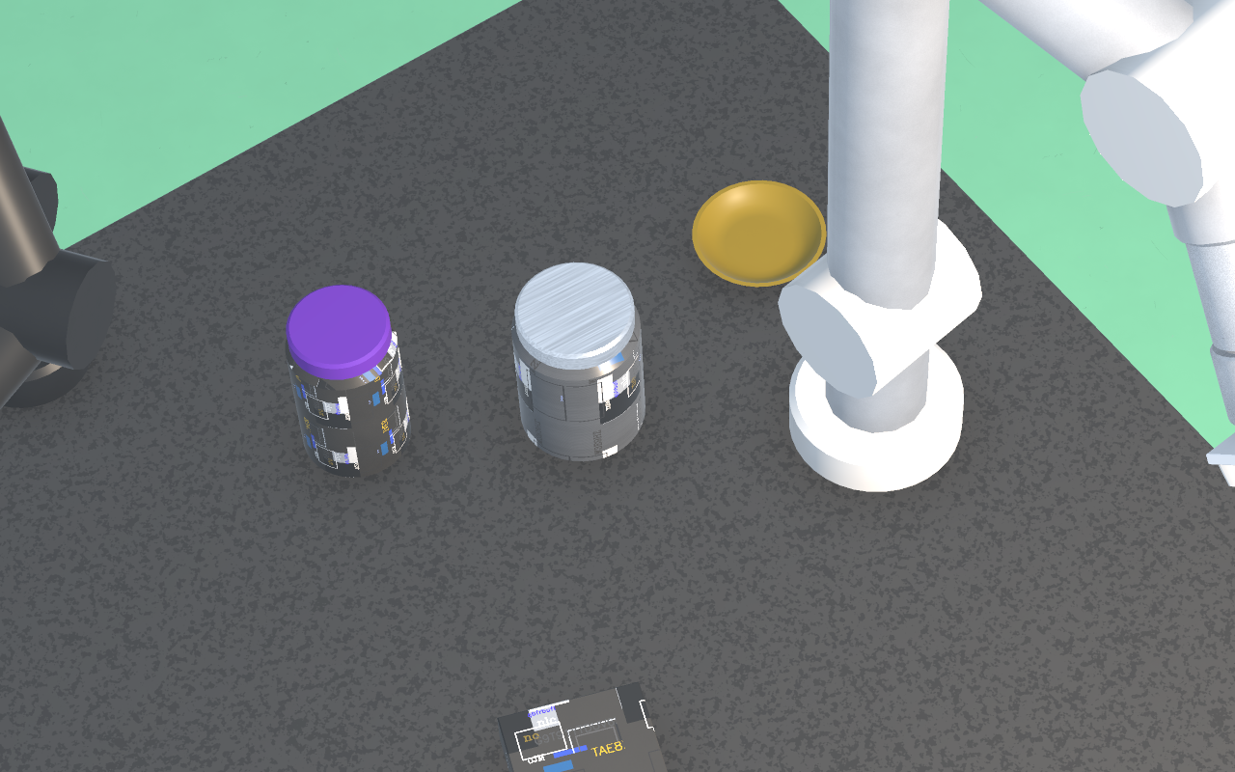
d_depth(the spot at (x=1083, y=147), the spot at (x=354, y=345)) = 105 centimetres
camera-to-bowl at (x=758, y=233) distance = 222 centimetres
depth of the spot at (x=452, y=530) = 211 centimetres
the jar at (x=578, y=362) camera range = 204 centimetres
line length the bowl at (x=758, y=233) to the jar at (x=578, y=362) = 23 centimetres
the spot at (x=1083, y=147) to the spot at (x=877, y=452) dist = 106 centimetres
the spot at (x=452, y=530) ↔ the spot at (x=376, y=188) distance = 27 centimetres
